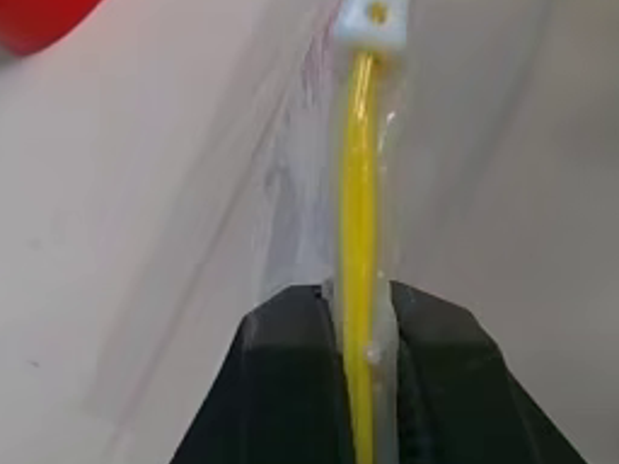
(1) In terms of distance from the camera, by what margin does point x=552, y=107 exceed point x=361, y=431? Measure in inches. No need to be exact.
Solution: 5
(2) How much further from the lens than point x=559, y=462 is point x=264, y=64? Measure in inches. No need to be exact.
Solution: 9
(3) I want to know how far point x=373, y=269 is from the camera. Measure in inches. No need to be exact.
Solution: 3
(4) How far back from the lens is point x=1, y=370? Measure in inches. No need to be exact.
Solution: 12
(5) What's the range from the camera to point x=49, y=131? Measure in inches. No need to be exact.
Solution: 14
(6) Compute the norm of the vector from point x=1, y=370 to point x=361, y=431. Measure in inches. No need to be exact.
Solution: 10
